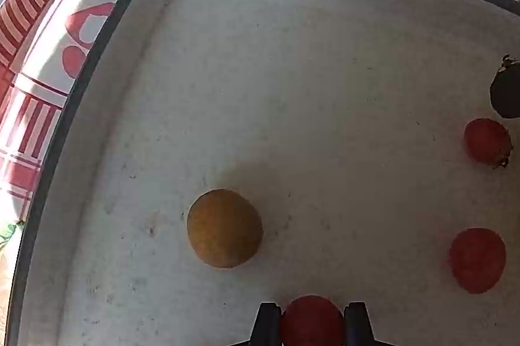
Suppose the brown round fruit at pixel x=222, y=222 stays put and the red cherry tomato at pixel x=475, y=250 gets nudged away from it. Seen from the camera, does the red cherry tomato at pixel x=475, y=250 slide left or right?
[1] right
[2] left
[1] right
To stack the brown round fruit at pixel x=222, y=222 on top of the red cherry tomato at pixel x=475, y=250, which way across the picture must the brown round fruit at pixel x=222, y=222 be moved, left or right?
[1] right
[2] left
[1] right
